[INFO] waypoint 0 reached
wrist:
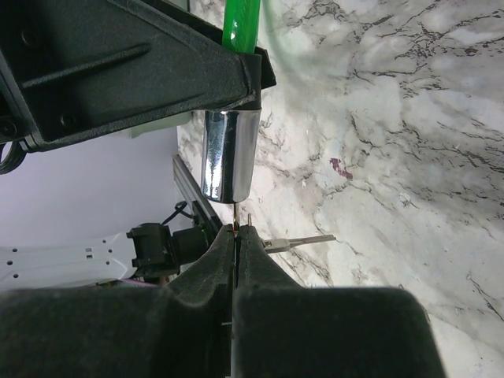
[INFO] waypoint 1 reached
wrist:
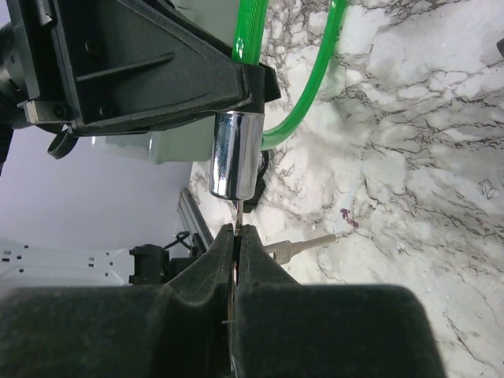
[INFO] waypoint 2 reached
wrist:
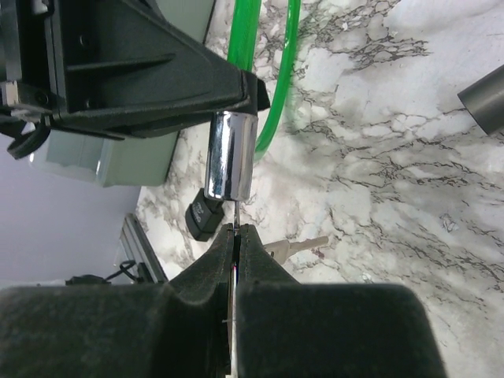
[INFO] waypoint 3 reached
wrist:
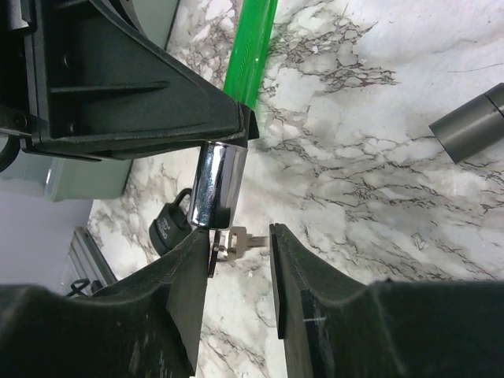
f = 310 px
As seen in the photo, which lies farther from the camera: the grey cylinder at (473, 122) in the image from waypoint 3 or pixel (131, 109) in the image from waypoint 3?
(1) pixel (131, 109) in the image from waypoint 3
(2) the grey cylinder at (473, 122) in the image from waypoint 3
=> 2
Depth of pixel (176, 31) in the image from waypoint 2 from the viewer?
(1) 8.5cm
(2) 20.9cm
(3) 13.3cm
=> 3
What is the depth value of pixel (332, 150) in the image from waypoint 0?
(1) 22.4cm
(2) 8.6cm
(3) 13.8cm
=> 1
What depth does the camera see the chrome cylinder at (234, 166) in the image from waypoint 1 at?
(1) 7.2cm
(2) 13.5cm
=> 2
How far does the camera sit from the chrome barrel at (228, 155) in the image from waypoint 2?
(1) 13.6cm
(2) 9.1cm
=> 1
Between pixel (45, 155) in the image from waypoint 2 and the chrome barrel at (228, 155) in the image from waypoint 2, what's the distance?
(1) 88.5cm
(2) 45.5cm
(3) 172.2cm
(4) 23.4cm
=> 2
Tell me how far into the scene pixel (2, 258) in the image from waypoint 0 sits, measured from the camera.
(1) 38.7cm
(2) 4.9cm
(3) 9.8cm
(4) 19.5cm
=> 1
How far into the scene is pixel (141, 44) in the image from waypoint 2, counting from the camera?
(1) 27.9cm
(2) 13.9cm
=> 2
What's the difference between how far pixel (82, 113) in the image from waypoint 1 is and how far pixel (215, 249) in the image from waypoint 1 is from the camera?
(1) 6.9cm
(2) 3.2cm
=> 2
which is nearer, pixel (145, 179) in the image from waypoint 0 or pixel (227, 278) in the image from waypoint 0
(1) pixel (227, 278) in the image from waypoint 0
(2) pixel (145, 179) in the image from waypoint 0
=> 1
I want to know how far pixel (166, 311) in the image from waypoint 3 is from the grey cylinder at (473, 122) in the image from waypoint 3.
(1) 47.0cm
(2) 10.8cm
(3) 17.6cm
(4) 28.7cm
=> 3
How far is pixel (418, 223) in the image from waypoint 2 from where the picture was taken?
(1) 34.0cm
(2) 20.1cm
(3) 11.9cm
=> 2
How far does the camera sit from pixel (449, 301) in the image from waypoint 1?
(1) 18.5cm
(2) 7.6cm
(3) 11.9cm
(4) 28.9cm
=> 1
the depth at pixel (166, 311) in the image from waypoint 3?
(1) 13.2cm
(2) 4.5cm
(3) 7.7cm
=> 3
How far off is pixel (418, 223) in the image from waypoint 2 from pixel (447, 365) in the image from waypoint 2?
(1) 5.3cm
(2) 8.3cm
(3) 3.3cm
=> 2
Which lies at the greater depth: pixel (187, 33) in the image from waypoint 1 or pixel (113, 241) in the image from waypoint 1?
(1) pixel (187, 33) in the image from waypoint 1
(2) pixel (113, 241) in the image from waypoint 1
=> 2
